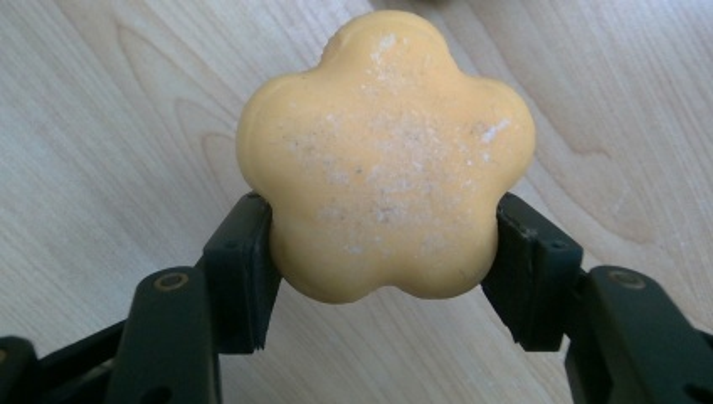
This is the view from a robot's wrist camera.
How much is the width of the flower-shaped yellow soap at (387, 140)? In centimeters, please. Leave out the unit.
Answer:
6.0
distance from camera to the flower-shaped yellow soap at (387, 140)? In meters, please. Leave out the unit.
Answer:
0.069
